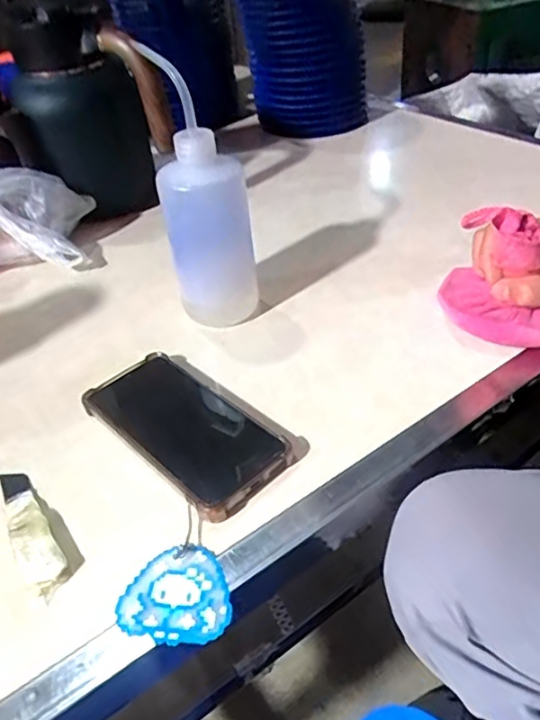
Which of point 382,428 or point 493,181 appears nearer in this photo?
point 382,428

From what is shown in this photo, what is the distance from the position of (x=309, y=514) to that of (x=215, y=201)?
249 mm

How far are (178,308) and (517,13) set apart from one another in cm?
190.2

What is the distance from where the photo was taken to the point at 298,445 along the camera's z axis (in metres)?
0.41

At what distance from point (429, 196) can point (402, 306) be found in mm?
220

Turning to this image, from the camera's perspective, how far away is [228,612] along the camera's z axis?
0.32 meters

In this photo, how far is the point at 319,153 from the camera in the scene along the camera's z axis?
820 millimetres

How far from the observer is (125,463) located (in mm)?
464

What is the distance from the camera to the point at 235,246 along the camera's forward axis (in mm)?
493

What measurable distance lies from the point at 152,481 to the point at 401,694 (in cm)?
47.3

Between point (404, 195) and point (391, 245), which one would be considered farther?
point (404, 195)

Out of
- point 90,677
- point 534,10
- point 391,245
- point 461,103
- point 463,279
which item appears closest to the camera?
point 90,677

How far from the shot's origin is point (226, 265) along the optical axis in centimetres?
49.6

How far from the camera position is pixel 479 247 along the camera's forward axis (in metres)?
0.49

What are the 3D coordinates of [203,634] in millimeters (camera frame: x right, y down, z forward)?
(-36, 148, 312)

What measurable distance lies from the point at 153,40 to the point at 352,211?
0.40m

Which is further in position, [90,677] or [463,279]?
[463,279]

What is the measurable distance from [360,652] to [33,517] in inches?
21.63

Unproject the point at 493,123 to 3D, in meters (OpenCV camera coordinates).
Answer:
(0.578, -0.611, 1.497)

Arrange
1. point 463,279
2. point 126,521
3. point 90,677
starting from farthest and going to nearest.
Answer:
point 463,279
point 126,521
point 90,677

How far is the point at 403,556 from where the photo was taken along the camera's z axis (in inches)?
14.39

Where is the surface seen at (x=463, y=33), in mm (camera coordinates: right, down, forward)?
(609, -1029, 1826)

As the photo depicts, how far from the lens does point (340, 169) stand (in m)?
0.77
